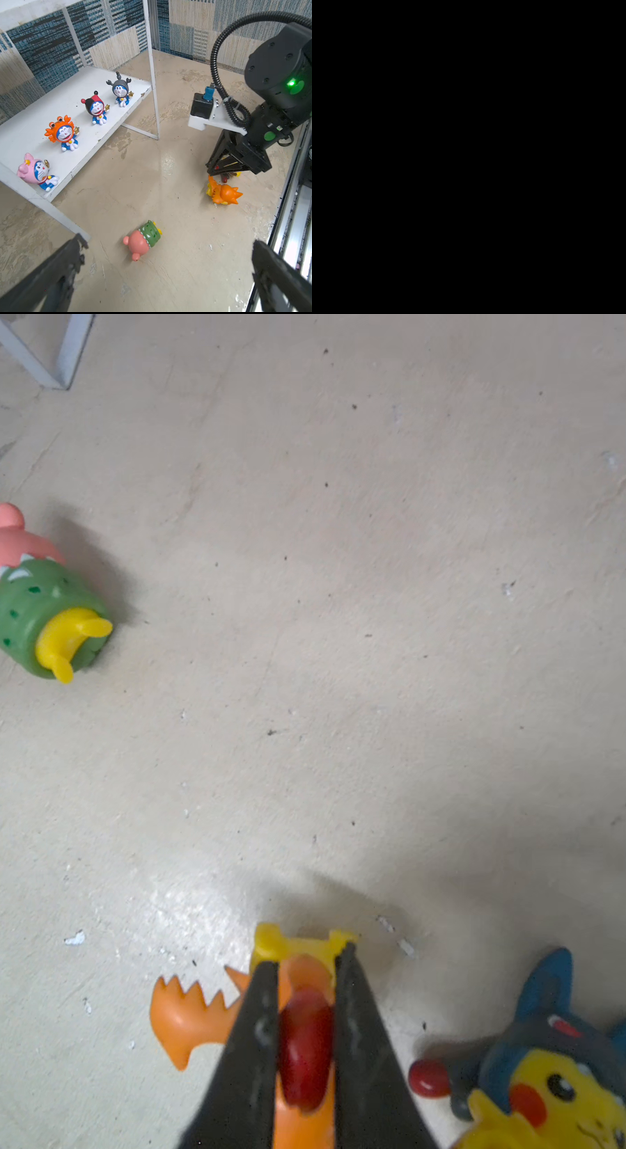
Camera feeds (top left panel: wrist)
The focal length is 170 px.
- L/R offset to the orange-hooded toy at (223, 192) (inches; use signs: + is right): 4.7
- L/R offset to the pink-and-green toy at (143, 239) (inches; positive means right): -1.5
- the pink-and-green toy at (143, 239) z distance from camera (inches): 12.3
